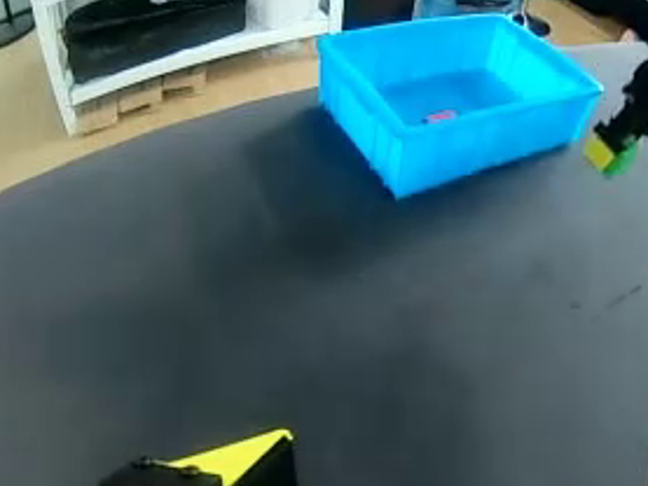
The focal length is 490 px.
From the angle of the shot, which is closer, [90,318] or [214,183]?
[90,318]

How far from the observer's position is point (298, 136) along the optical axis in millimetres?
451

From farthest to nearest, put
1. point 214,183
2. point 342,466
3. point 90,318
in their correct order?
1. point 214,183
2. point 90,318
3. point 342,466

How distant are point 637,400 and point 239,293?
28.2cm

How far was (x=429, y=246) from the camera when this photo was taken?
362 millimetres

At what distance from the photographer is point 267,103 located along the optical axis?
49.0 cm

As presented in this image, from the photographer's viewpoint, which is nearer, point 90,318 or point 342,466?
point 342,466

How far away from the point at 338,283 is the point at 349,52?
236mm

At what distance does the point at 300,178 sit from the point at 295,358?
0.165 meters

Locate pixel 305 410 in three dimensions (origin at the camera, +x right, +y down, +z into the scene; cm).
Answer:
(-1.5, 9.8, 28.4)

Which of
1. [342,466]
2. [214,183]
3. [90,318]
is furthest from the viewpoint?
[214,183]

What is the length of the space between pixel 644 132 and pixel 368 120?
0.696 ft

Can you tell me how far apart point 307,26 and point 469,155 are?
5.436 ft

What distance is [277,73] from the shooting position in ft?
6.089

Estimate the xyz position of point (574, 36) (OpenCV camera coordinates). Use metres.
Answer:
(1.249, -1.128, 2.194)

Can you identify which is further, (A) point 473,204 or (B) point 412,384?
(A) point 473,204

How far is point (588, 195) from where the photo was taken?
0.395 metres

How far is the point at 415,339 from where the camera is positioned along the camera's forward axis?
0.311 metres

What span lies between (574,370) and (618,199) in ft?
0.641

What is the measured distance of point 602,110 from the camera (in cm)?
48.9

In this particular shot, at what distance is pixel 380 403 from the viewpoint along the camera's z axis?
0.932 feet

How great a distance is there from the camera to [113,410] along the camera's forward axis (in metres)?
0.287

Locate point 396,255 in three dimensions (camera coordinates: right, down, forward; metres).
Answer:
(0.053, 0.009, 0.356)
